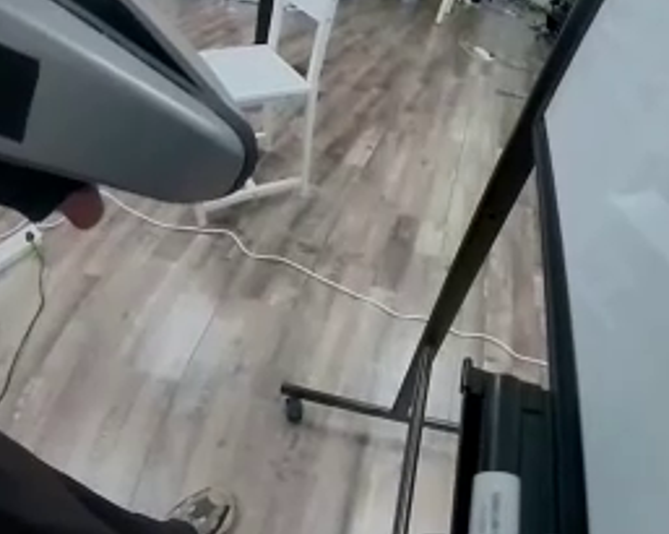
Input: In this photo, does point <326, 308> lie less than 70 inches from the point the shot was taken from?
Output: yep
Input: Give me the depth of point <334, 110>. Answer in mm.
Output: approximately 2111 millimetres
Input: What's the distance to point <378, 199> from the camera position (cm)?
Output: approximately 164.1 centimetres
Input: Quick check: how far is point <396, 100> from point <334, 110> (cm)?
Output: approximately 43.8 centimetres
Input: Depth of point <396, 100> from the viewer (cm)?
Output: approximately 231.3 centimetres
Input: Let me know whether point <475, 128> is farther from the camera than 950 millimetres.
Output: yep
